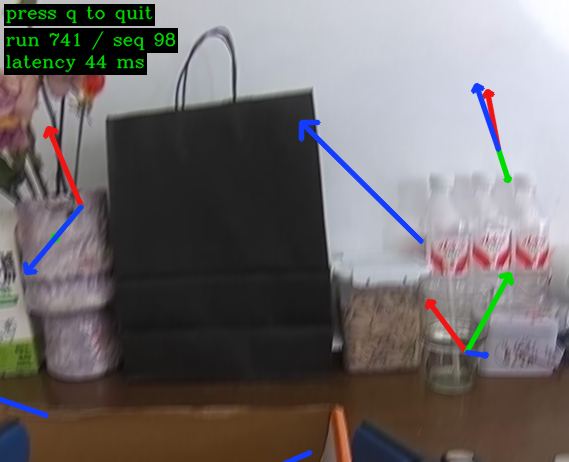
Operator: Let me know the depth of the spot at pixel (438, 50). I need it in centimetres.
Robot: Looks like 63 cm.
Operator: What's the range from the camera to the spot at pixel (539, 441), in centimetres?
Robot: The camera is 38 cm from the spot at pixel (539, 441).
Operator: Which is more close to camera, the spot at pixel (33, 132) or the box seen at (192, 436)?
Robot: The nearer one is the box seen at (192, 436).
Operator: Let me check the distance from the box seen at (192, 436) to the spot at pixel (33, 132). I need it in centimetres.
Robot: 38 cm
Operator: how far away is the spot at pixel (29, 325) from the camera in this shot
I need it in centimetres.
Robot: I'd say 61 cm.
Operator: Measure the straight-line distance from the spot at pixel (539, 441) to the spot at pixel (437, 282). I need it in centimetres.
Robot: Roughly 22 cm in a straight line.
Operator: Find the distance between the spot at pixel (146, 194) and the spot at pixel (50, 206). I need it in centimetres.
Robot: Approximately 12 cm.
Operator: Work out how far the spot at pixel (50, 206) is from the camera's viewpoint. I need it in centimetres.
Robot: It's about 55 cm away.
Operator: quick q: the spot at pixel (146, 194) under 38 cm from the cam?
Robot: No
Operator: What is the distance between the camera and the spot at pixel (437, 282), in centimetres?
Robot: Depth: 56 cm.
